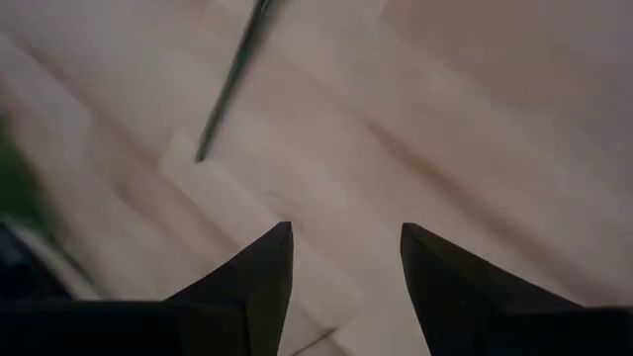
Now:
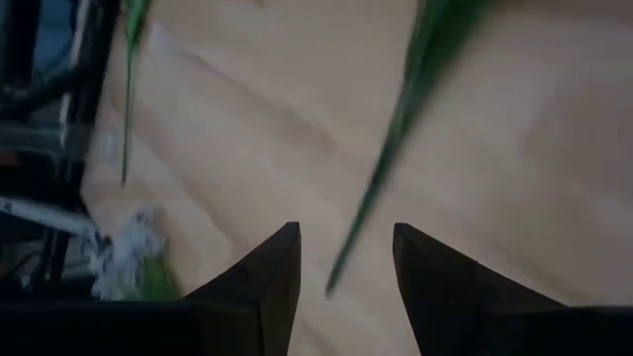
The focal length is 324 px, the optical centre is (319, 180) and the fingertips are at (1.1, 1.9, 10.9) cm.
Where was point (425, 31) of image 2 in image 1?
out of view
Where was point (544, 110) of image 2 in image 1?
out of view
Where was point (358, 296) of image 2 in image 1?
[233, 167]
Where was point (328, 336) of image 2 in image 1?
[200, 202]
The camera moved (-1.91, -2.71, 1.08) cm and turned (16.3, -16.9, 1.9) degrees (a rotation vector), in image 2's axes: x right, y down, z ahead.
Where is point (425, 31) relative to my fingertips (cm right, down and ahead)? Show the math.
In image 1: out of view, so can't triangulate
Estimated depth ~ 18.7 cm
Right of the camera = (x - centre x) * depth / focal length = (425 - 319) * 18.7 / 324 = 6.1 cm
Down from the camera = (y - centre y) * depth / focal length = (31 - 180) * 18.7 / 324 = -8.6 cm
Offset = (right, down, depth) - fingertips = (6.1, -8.6, 18.7) - (1.1, 1.9, 10.9) = (5.0, -10.5, 7.8) cm
Would the fingertips close on that exact spot? no
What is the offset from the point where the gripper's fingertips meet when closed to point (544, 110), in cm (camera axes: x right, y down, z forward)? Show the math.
In image 1: out of view, so can't triangulate
Estimated depth ~ 16.4 cm
Right of the camera ~ 11.6 cm
Down from the camera ~ -3.6 cm
Offset = (right, down, depth) - fingertips = (11.6, -3.6, 16.4) - (1.1, 1.9, 10.9) = (10.5, -5.5, 5.5) cm
Would the fingertips close on that exact spot? no
